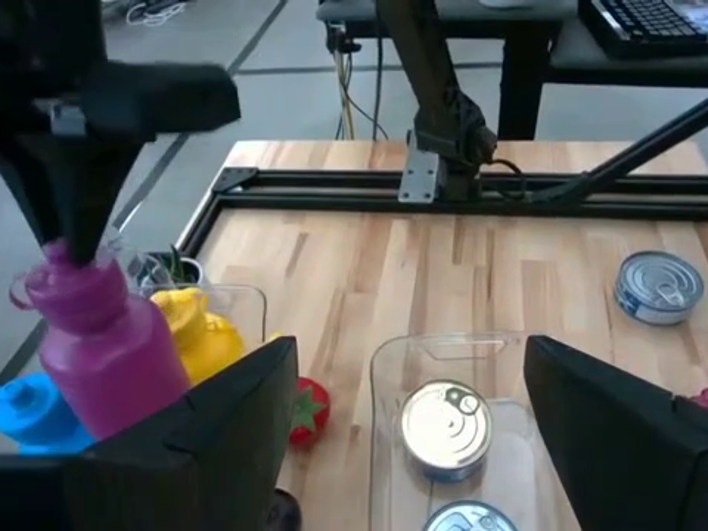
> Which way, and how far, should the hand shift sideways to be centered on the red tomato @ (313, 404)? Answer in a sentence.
I'd say 2.6 inches left.
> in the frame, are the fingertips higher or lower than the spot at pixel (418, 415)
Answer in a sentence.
The fingertips are higher in the frame.
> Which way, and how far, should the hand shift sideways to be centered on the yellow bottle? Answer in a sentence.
I'd say 5.8 inches left.
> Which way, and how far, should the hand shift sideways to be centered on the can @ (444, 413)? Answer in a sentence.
I'd say 2.2 inches right.
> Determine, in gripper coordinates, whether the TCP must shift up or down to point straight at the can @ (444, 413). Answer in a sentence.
Go down.
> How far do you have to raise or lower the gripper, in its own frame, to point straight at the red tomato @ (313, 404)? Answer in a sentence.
Move the gripper 8.6 inches down.
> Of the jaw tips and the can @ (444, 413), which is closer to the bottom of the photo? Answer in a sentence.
The can @ (444, 413) is nearer the bottom of the photo than the jaw tips.
